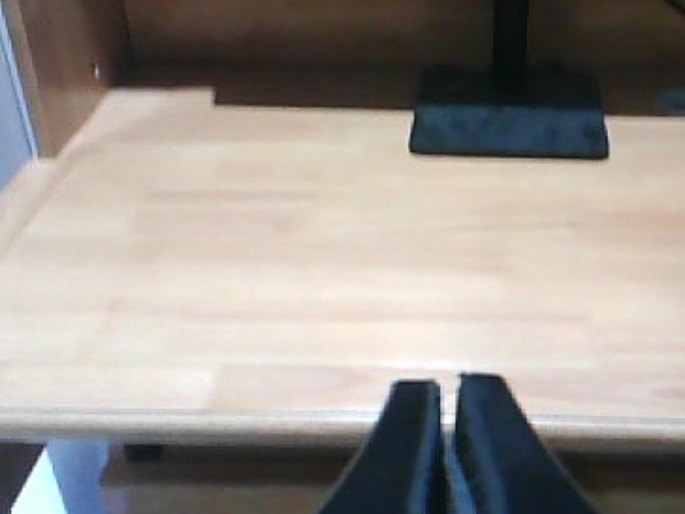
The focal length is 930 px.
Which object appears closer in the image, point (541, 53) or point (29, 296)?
point (29, 296)

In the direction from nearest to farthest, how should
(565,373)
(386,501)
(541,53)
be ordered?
(386,501) < (565,373) < (541,53)

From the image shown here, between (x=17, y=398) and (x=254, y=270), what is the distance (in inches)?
6.75

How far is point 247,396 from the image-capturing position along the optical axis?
1.822ft

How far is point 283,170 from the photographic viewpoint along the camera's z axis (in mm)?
785

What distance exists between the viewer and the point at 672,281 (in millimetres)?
624

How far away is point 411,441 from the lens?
0.10 meters

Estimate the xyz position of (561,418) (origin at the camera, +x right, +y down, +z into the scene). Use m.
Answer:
(0.124, 0.092, 0.523)

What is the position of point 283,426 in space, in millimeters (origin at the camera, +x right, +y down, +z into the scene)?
(-32, 95, 538)

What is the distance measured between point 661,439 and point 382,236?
259 mm

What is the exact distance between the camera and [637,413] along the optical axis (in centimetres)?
52.2

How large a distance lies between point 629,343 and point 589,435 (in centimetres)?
8.2

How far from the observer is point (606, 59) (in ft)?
3.07

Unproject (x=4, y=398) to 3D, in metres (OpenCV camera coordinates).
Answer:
(-0.191, 0.080, 0.569)

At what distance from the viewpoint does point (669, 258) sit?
647mm

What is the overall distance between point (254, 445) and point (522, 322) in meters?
0.18

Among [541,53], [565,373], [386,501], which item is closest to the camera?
[386,501]

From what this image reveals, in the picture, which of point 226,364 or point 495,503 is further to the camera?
point 226,364

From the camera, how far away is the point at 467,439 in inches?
4.17

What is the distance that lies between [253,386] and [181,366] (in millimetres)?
49

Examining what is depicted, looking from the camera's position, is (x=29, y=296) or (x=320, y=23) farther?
(x=320, y=23)

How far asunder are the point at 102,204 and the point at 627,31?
21.13 inches

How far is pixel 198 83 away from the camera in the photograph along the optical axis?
0.94 metres
